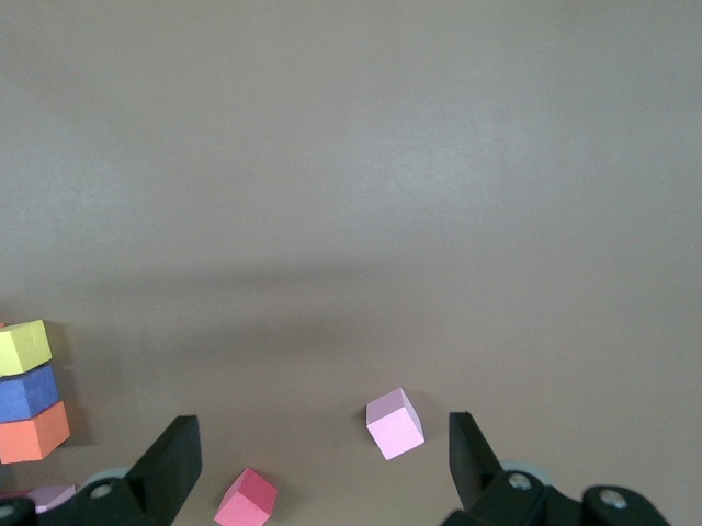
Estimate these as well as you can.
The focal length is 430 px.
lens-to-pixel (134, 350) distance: 0.638 m
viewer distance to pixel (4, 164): 0.606 m
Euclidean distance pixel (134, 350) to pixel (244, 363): 0.168 m
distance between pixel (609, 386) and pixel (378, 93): 0.542 m
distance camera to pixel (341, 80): 0.578 m
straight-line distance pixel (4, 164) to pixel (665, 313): 0.977 m
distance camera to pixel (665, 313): 0.608 m
